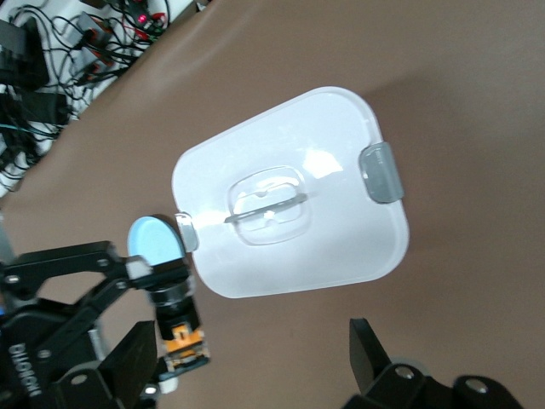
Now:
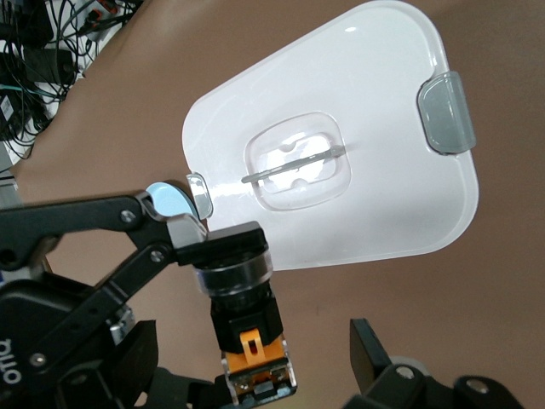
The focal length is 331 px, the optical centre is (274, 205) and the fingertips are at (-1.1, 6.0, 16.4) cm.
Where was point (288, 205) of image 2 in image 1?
[262, 241]
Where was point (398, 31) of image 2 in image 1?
[342, 111]
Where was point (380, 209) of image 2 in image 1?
[334, 244]
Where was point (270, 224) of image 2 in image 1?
[247, 256]
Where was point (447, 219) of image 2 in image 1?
[384, 253]
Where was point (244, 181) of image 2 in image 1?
[227, 221]
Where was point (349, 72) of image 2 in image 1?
[308, 138]
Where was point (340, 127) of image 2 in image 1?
[302, 179]
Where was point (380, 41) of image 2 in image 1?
[330, 116]
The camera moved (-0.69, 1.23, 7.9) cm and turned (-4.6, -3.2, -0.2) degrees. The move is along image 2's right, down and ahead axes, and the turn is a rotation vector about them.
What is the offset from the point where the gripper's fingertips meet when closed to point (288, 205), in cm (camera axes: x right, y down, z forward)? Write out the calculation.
Same point in image 1: (262, 241)
Lens distortion: small
Corrected for the turn = (262, 241) rotated by (4.6, 3.2, 0.2) degrees = (280, 214)
Parallax in y = 214 - 205 = 9 px, too small to triangulate
Depth by eye: about 38.1 cm
Right of the camera = (x - centre x) * depth / focal length = (288 - 274) * 38.1 / 331 = 1.6 cm
Down from the camera = (y - centre y) * depth / focal length = (205 - 205) * 38.1 / 331 = 0.0 cm
Offset = (right, down, depth) - fingertips = (1.6, 0.0, 38.1) - (-1.1, 6.0, 16.4) = (2.7, -6.0, 21.7) cm
Is that point where the fingertips would close? no
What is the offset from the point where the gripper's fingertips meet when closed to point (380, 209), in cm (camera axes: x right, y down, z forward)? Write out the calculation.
Same point in image 1: (334, 244)
Lens distortion: small
Corrected for the turn = (334, 244) rotated by (4.6, 3.2, 0.2) degrees = (353, 218)
Parallax in x = 353 - 380 = -27 px
Pixels from centre = 353 - 274 = 79 px
Depth = (focal length * move right - pixels from centre * move ahead) / parallax = (331 * (-0.69) - 79 * 7.9) / (-27) = (-228.39 - 624.1) / (-27) = -852.49 / (-27) = 31.6 cm
Right of the camera = (x - centre x) * depth / focal length = (380 - 274) * 31.6 / 331 = 10.1 cm
Down from the camera = (y - centre y) * depth / focal length = (209 - 205) * 31.6 / 331 = 0.4 cm
Offset = (right, down, depth) - fingertips = (10.1, 0.4, 31.6) - (-1.1, 6.0, 16.4) = (11.2, -5.6, 15.2) cm
Is that point where the fingertips would close? no
